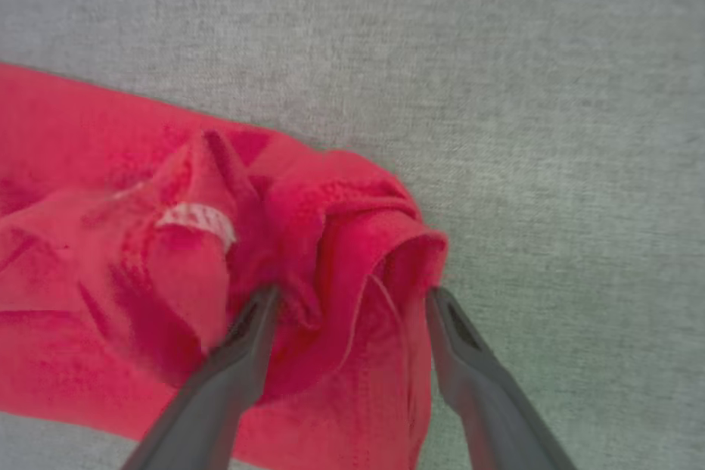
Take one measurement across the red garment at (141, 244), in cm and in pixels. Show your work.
True size ~ 12.7 cm
Edges: (100, 429), (173, 106)
Size in the image = sqrt((173 - 100)**2 + (429 - 106)**2) = 331 px
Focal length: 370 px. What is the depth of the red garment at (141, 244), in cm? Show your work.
Depth = focal length * true size / size in the image = 370 * 12.7 / 331 = 14.2 cm
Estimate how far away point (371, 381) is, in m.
0.120
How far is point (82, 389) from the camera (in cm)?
14.3
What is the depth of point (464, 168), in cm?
11.8
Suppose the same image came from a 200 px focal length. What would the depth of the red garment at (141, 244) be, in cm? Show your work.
Depth = focal length * true size / size in the image = 200 * 12.7 / 331 = 7.7 cm
